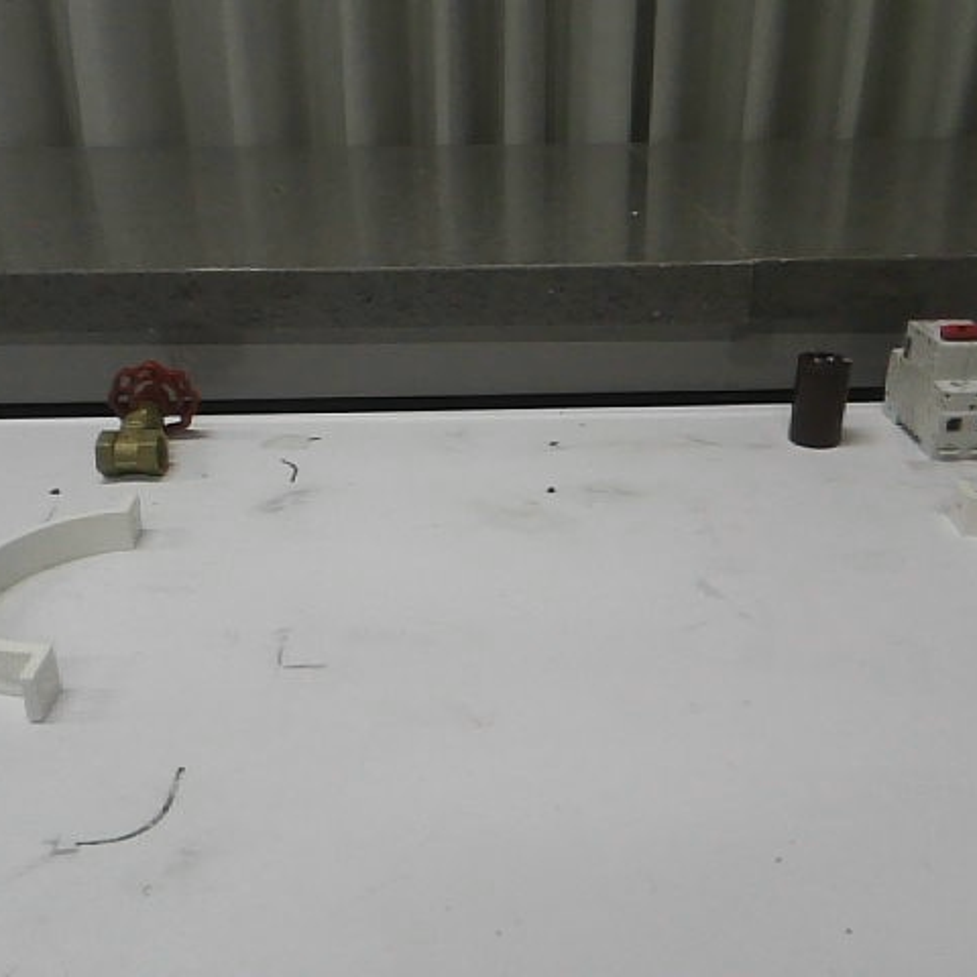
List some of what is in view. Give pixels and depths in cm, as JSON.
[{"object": "brass valve red handwheel", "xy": [151, 397], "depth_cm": 60.0}, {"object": "dark brown cylindrical coupling", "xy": [819, 379], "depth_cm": 57.6}]
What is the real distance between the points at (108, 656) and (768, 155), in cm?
107.5
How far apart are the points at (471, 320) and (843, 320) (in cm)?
23.6
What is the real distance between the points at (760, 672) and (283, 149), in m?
1.038
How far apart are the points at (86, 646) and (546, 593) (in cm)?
19.8
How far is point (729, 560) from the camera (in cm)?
47.6
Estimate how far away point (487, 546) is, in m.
0.497
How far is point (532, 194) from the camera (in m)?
1.238
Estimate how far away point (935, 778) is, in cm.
33.9
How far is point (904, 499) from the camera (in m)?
0.535
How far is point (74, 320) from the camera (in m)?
0.629
